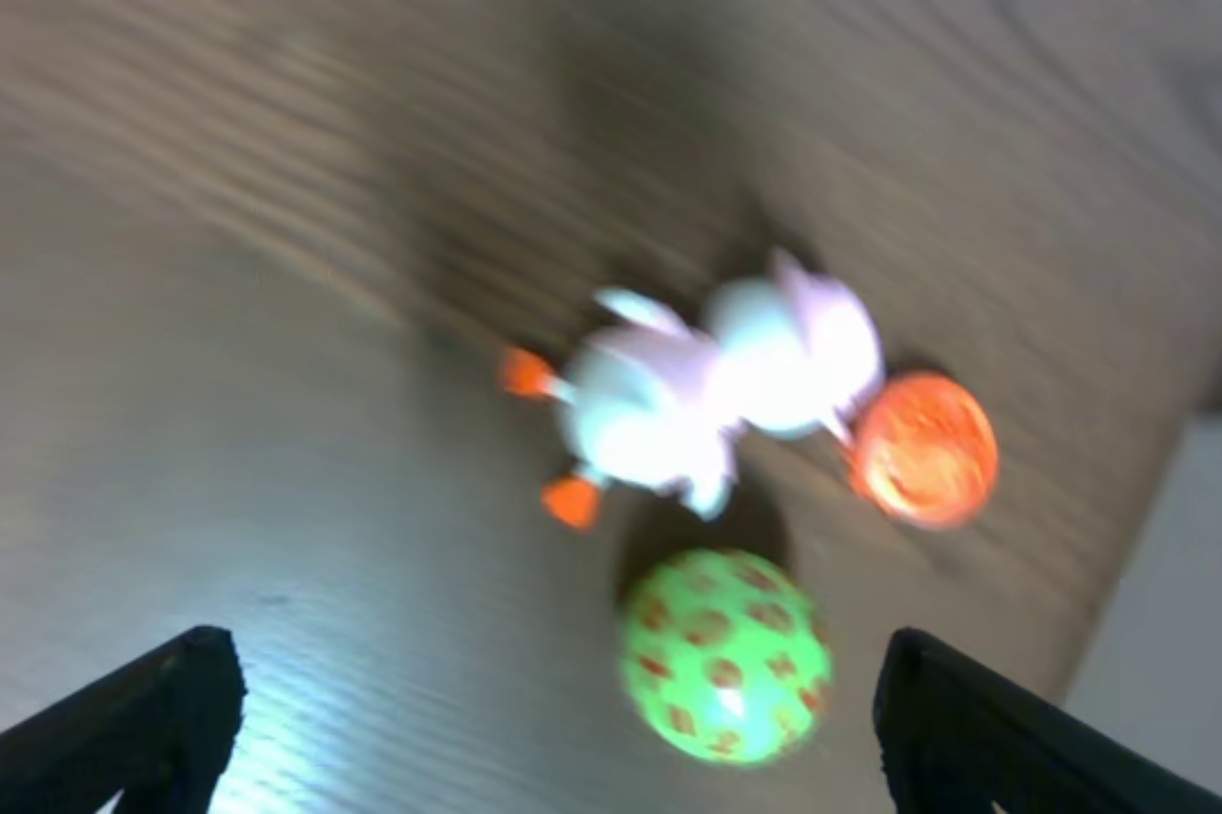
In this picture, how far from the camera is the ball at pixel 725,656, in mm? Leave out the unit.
212

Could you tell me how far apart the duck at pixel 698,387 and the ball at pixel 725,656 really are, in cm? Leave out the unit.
8

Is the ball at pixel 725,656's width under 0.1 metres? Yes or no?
Yes.

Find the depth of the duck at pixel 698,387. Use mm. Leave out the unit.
237

